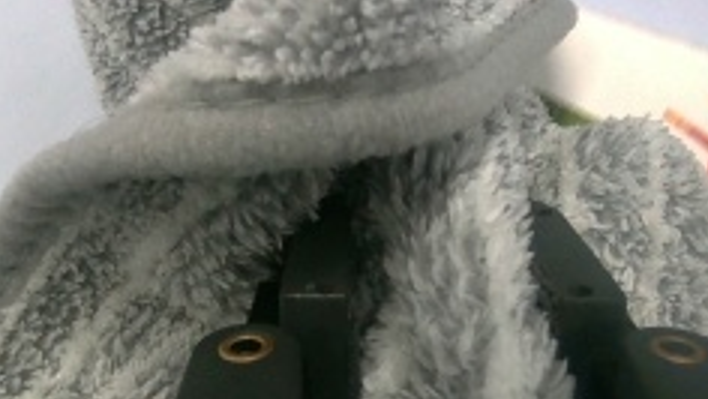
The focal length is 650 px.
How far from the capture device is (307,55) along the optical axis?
0.081 metres

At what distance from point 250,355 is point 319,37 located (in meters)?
0.038

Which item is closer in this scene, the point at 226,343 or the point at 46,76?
the point at 226,343

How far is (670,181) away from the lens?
11.6cm

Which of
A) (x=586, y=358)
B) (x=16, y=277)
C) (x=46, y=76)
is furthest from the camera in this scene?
(x=46, y=76)

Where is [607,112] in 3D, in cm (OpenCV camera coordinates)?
(5.3, -1.8, 13.7)

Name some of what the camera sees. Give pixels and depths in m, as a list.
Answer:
- fluffy cloth [424,352]: 0.079 m

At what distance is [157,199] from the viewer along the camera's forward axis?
3.68 inches

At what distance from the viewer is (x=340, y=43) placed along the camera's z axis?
0.266ft

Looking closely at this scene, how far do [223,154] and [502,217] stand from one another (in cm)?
3.6

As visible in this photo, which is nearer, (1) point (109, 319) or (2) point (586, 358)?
(2) point (586, 358)

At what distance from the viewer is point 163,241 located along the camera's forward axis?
3.82 inches

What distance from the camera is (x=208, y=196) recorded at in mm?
93

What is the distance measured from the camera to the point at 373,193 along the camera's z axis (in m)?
0.093

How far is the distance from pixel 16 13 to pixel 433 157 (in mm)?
128

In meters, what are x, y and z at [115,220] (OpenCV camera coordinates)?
(-0.034, 0.003, 0.096)

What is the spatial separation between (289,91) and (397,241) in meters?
0.024

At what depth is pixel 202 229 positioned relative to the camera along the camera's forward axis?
9.5 centimetres
